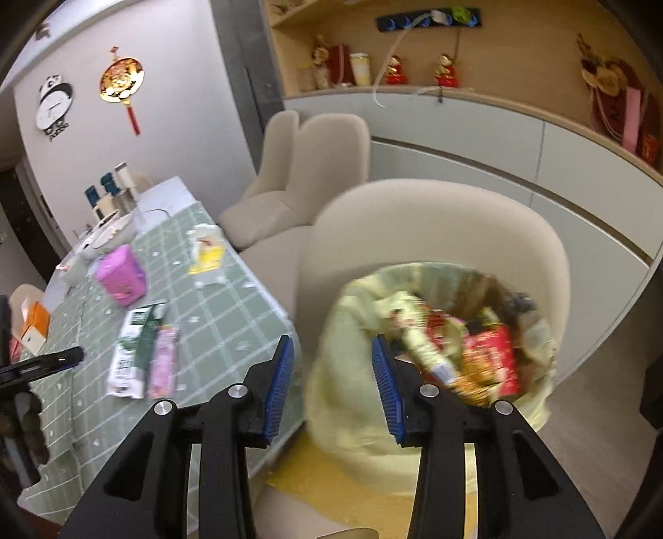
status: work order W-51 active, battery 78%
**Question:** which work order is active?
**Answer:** W-51

**Question:** Camera distance of the trash bag at 414,332?
**Answer:** 0.220 m or so.

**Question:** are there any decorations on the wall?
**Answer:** Yes, on the left wall.

**Question:** Report the depth value at point 538,191.
**Answer:** Around 0.480 m.

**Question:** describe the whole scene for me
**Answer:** A wrist or gripper camera looks at a home dining area, with black jaws with blue tips in the foreground. On the left is a table with a green checked cloth holding packets, a pink container and other items; beige chairs stand beside it, one with a lined bin full of colorful wrappers in front of it. Behind are white curved cabinets with a wooden shelf of ornaments, and decorations hang on the wall.

